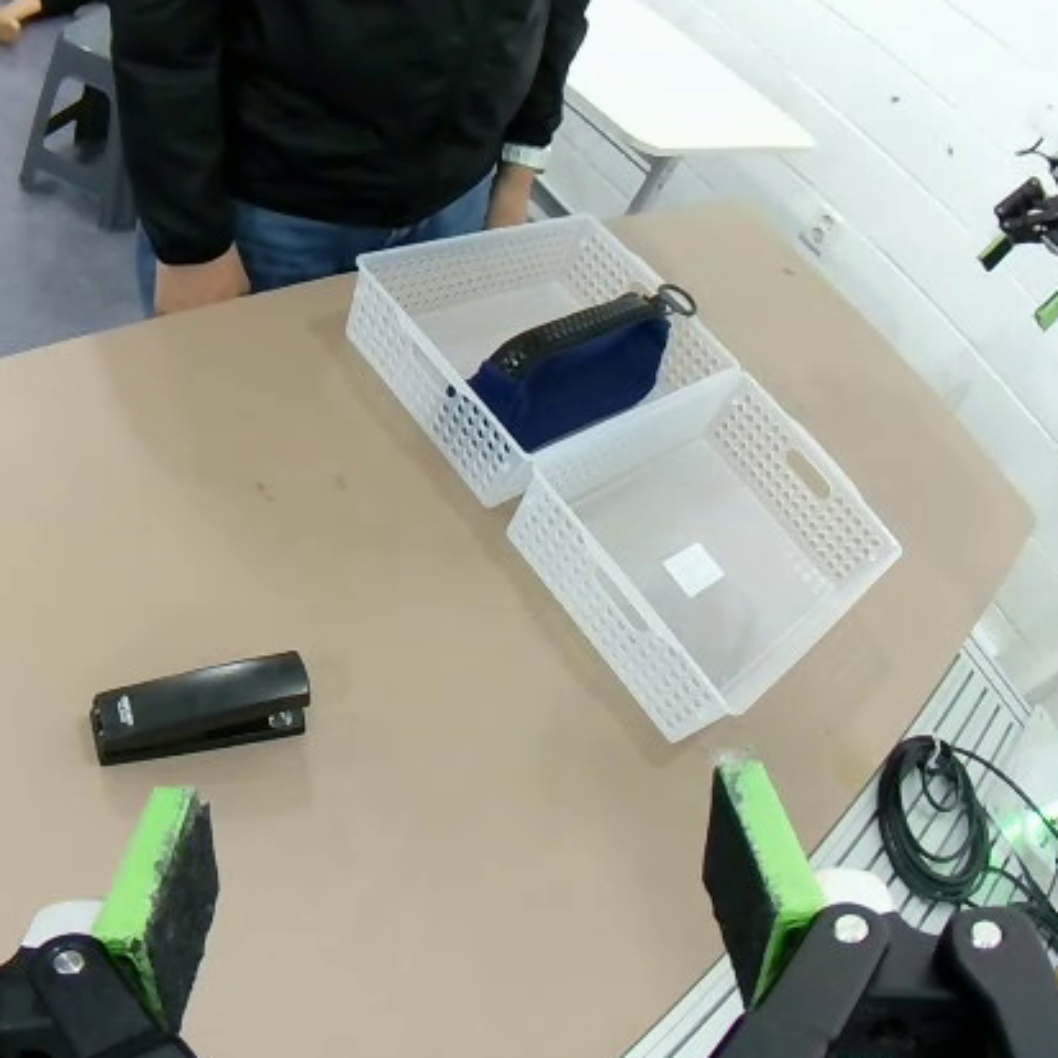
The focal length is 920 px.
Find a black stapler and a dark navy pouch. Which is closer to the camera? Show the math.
Black stapler: at (201, 703), depth ≈ 46.5 cm
Dark navy pouch: at (580, 367), depth ≈ 70.4 cm
Compare the depths: 46.5 < 70.4
Closer to the camera: black stapler
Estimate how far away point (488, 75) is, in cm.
69.7
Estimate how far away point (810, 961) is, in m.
0.09
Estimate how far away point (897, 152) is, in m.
1.70
